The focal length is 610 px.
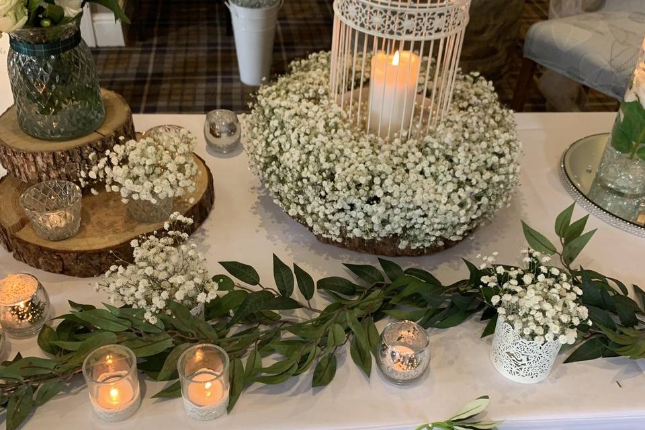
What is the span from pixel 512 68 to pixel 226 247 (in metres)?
2.40

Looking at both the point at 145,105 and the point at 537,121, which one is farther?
the point at 145,105

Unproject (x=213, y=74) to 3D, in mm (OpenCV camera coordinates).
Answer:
(-534, -693, 3008)

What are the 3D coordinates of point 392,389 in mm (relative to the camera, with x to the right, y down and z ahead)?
(102, 254, 891)

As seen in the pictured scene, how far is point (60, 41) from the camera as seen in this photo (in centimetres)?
103

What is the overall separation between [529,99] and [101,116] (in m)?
2.19

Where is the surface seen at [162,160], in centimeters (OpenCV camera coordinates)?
(-28, -9, 106)

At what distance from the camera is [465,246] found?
1.16 meters

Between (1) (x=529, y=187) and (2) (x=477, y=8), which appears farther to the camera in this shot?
(2) (x=477, y=8)

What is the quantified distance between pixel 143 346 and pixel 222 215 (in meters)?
0.40

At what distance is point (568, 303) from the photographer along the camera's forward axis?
0.83m

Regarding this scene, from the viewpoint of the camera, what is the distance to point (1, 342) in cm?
89

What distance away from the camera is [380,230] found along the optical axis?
3.34 ft

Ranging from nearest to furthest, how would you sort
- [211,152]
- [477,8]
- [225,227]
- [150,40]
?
[225,227]
[211,152]
[477,8]
[150,40]

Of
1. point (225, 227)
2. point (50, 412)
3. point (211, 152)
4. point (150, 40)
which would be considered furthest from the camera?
point (150, 40)

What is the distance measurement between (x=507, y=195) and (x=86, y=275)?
76 cm

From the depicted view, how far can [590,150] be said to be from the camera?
4.60 ft

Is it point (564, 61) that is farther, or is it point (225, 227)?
point (564, 61)

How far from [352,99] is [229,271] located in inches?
16.3

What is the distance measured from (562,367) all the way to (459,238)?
0.88 ft

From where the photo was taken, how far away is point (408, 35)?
1009mm

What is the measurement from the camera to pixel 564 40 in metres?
2.05

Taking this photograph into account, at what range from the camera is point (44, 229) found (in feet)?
3.36
